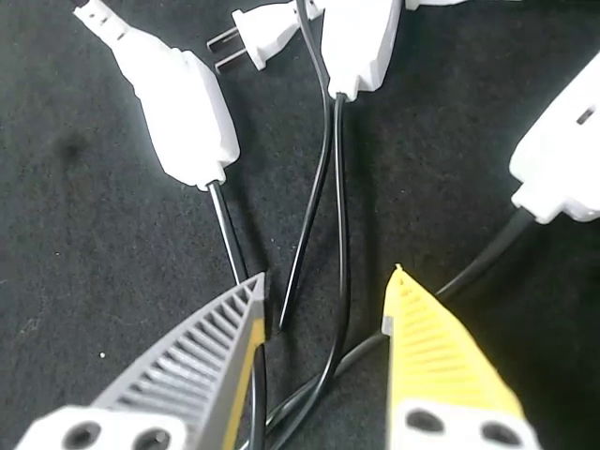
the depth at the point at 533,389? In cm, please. Roughly 12.3 cm from the viewpoint.
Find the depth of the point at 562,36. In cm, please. 13.7 cm.
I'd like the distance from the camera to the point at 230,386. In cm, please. The point at 230,386 sits about 9.2 cm away.
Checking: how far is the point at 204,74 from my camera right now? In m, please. Approximately 0.171 m.
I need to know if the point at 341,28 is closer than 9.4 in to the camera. yep
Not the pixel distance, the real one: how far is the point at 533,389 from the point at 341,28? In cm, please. Close to 12.7 cm.
